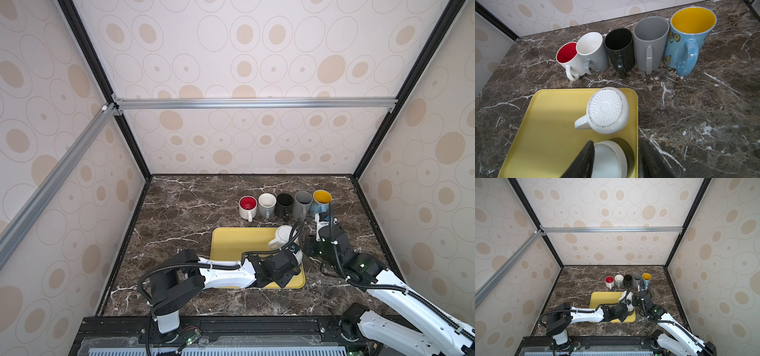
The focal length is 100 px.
Verify: the plain white mug at [609, 160] has smaller depth from the camera than point [720, 102]. Format: JSON
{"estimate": true}

Please tell me the depth of point [673, 160] as seen from the camera. Measure in metres. Format: JSON
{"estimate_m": 0.21}

Point [614, 17] and the plain white mug at [609, 160]: distance, in metres? Format: JSON
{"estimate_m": 0.56}

Is point [527, 22] nearer than 0.2 metres to the camera or not? Format: JSON
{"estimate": false}

